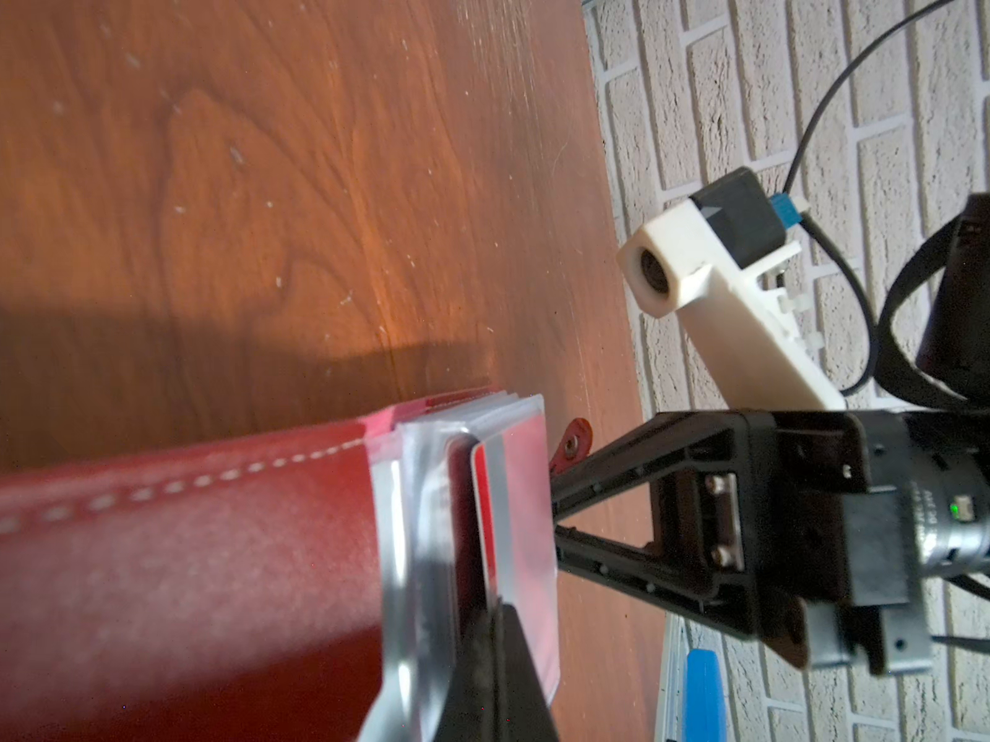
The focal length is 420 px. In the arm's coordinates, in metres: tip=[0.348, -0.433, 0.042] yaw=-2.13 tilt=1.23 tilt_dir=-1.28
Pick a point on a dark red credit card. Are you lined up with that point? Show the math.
Dark red credit card: at (482, 495)
Spot straight below the gripper: (399, 618)
Gap right in the image ≈ -0.006 m, after correcting for the viewing angle (in raw pixels, the point is right of the landing spot)
Gap up in the image ≈ 0.027 m
Image right, in the arm's axes = (cos(yaw), sin(yaw)) = (cos(-2.13), sin(-2.13)) = (-0.531, -0.848)
Image up, in the arm's axes = (-sin(yaw), cos(yaw)) = (0.848, -0.531)
Move = gap right × image right + gap up × image up = -0.006 × (-0.531, -0.848) + 0.027 × (0.848, -0.531) = (0.026, -0.009) m
Target = tip + move = (0.348, -0.433) + (0.026, -0.009) = (0.374, -0.442) m
Distance to move = √(0.026² + (-0.009)²) = 0.028 m
Lined up (within 0.02 m)? 0.028 ≥ 0.02, so no
